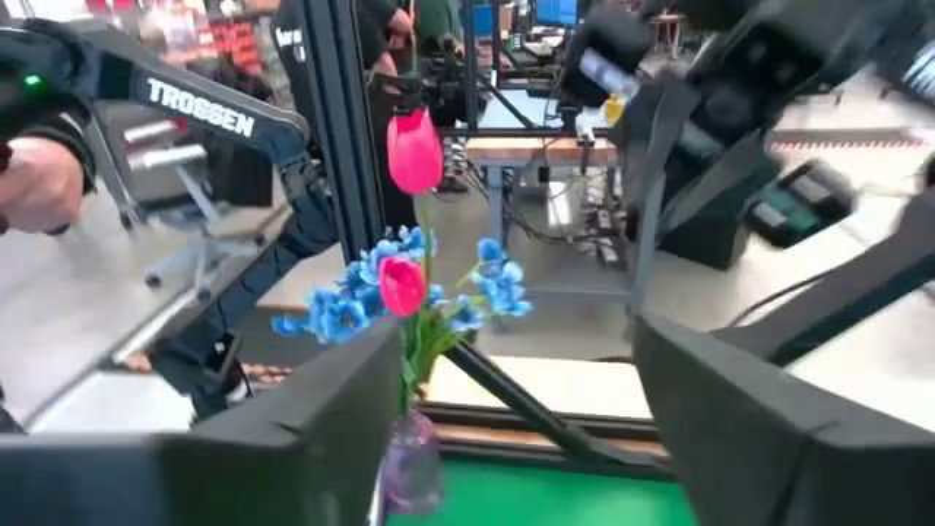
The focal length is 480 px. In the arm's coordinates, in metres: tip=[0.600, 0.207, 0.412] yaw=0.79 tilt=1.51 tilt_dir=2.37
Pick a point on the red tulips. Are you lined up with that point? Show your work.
Red tulips: at (402, 285)
Going straight down, the gripper lands: below the image
Offset right in the image ≈ -0.062 m
Offset up in the image ≈ 0.195 m
Image right, in the arm's axes = (cos(yaw), sin(yaw)) = (cos(0.79), sin(0.79)) = (0.704, 0.710)
Image up, in the arm's axes = (-sin(yaw), cos(yaw)) = (-0.710, 0.704)
Move = offset right × image right + offset up × image up = -0.062 × (0.704, 0.710) + 0.195 × (-0.710, 0.704) = (-0.182, 0.093) m
Goal = tip + move = (0.600, 0.207) + (-0.182, 0.093) = (0.418, 0.300) m
Distance to move = √((-0.182)² + 0.093²) = 0.204 m
Lined up (within 0.02 m)? 0.204 ≥ 0.02, so no
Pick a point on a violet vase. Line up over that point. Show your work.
Violet vase: at (412, 466)
Going straight down, the gripper lands: below the image
Offset right in the image ≈ -0.096 m
Offset up in the image ≈ 0.259 m
Image right, in the arm's axes = (cos(yaw), sin(yaw)) = (cos(0.79), sin(0.79)) = (0.704, 0.710)
Image up, in the arm's axes = (-sin(yaw), cos(yaw)) = (-0.710, 0.704)
Move = offset right × image right + offset up × image up = -0.096 × (0.704, 0.710) + 0.259 × (-0.710, 0.704) = (-0.251, 0.114) m
Goal = tip + move = (0.600, 0.207) + (-0.251, 0.114) = (0.349, 0.321) m
Distance to move = √((-0.251)² + 0.114²) = 0.276 m
Lined up before moving (within 0.02 m)? 0.276 ≥ 0.02, so no
